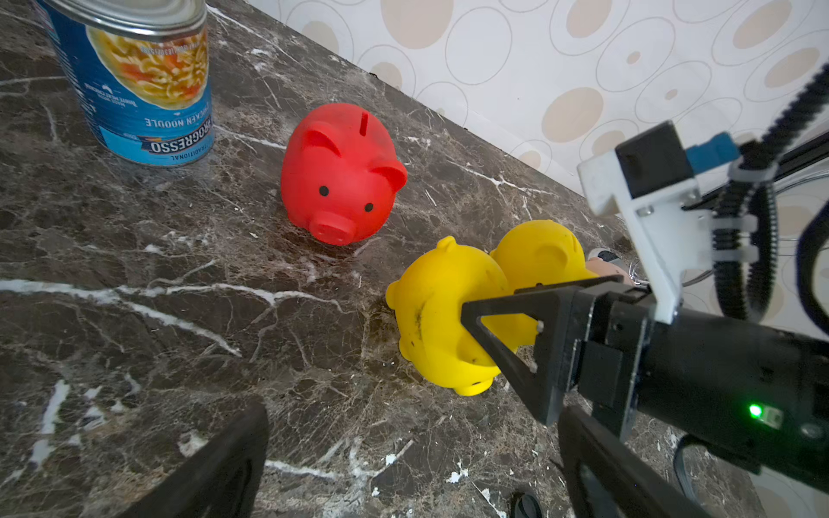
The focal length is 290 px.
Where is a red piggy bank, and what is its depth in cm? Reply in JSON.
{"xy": [343, 171], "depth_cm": 21.8}
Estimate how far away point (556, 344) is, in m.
0.143
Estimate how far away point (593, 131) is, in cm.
57.4
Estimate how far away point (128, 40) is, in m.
0.169
